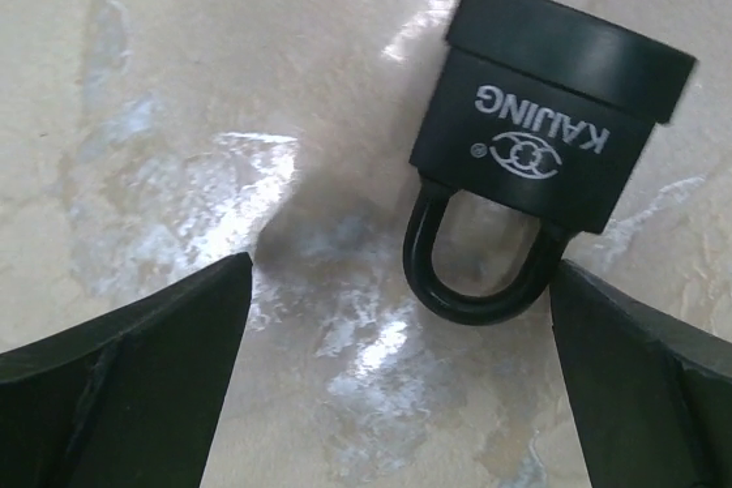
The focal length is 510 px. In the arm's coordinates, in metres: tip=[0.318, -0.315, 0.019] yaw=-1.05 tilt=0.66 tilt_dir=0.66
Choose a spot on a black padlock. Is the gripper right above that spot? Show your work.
Black padlock: at (552, 95)
Where the gripper would land: (400, 260)
Gap right in the picture ≈ 0.038 m
Gap up in the picture ≈ 0.051 m
Picture right, in the arm's axes = (cos(yaw), sin(yaw)) = (cos(-1.05), sin(-1.05)) = (0.498, -0.867)
Picture up, in the arm's axes = (-sin(yaw), cos(yaw)) = (0.867, 0.498)
Move = gap right · picture right + gap up · picture up = 0.038 · (0.498, -0.867) + 0.051 · (0.867, 0.498) = (0.063, -0.008) m
Target = tip + move = (0.318, -0.315) + (0.063, -0.008) = (0.381, -0.323) m
Distance to move = √(0.063² + (-0.008)²) = 0.064 m
Lined up (within 0.02 m)? 0.064 ≥ 0.02, so no
